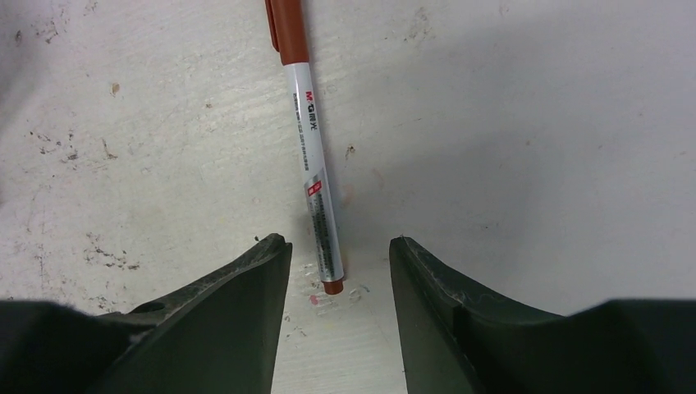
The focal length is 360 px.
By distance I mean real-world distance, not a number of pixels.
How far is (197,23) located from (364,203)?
10.1 cm

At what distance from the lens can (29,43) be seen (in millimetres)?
152

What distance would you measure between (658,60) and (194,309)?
0.176m

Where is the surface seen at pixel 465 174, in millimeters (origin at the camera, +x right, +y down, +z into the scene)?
(51, -9, 150)

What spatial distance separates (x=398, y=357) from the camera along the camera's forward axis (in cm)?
17.8

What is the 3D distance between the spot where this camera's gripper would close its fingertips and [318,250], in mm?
15

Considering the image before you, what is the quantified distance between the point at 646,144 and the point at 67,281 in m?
0.278

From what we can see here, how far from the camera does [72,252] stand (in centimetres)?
18.0

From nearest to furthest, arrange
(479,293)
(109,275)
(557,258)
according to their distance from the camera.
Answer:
(479,293)
(557,258)
(109,275)

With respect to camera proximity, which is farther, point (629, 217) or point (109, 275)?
point (109, 275)

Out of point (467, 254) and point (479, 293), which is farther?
point (467, 254)

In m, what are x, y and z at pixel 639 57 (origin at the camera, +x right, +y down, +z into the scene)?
(0.111, -0.052, 0.132)

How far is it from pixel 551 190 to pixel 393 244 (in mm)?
72

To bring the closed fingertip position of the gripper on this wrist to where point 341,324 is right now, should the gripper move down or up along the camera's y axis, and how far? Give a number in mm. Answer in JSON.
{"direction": "down", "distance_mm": 45}

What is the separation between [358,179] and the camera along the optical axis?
155 millimetres

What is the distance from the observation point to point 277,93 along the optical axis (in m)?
0.148

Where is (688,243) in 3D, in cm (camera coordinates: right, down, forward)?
(14.5, 2.0, 14.9)

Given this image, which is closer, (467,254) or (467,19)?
(467,19)

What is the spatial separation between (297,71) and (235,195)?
0.205 ft

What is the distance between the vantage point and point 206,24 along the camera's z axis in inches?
5.64

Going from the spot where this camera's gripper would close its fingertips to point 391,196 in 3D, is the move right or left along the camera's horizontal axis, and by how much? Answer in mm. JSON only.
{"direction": "right", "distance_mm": 23}

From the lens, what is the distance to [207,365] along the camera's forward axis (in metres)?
0.064

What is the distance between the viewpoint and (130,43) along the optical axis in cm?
14.8

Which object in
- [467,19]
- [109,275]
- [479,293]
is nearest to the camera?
[479,293]

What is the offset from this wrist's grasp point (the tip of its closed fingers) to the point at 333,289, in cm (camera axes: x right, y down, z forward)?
(-0.2, 2.5, 1.5)

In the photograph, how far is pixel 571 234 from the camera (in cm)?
15.3

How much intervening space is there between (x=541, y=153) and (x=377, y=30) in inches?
3.26
